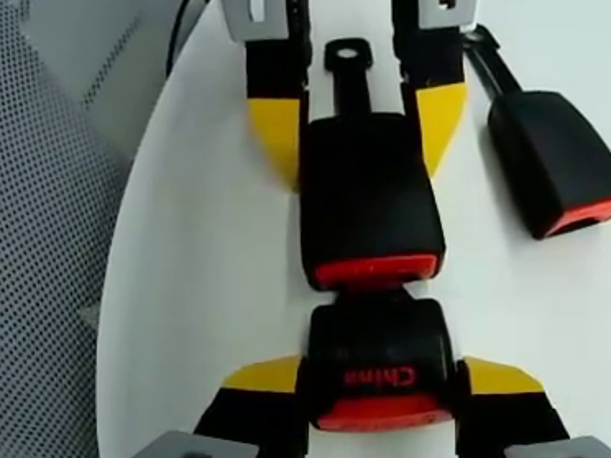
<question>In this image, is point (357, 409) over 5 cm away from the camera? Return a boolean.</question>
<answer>true</answer>
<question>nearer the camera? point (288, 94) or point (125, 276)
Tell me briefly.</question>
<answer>Point (288, 94) sits closer.</answer>
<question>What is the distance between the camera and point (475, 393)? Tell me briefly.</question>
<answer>About 7.8 cm from the camera.</answer>
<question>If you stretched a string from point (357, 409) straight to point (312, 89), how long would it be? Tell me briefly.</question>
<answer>It comes to 16.8 cm.</answer>
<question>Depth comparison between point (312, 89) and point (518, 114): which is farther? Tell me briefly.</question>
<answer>Point (312, 89) is deeper.</answer>
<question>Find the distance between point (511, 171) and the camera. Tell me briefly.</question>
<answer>Around 14.6 cm.</answer>
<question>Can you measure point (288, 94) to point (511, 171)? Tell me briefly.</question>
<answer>Close to 11.1 cm.</answer>
